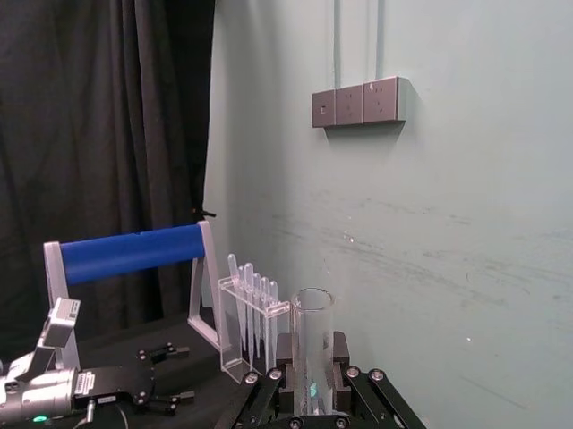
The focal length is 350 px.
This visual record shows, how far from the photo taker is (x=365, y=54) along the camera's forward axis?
80.2 cm

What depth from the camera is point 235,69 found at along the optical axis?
1.270 m

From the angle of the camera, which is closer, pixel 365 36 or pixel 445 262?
pixel 445 262

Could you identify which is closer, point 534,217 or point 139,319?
point 534,217

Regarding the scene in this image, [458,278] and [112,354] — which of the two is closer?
[458,278]

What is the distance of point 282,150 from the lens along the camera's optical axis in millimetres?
1104

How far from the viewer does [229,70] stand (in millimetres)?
1307

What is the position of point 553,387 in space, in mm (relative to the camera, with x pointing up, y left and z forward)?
(-278, -437, 579)

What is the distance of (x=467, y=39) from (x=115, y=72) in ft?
3.066

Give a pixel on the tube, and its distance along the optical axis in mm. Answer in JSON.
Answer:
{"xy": [312, 335], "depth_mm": 145}

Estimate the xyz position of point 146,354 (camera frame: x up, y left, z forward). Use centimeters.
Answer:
(-19.9, 21.2, 51.7)

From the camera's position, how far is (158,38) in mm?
979

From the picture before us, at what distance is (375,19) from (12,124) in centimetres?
106.6

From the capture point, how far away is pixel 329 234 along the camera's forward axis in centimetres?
97.4

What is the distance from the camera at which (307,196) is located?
3.389ft

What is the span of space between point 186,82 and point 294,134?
0.445 metres

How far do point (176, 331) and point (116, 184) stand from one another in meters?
0.558

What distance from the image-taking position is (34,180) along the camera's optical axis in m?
1.092
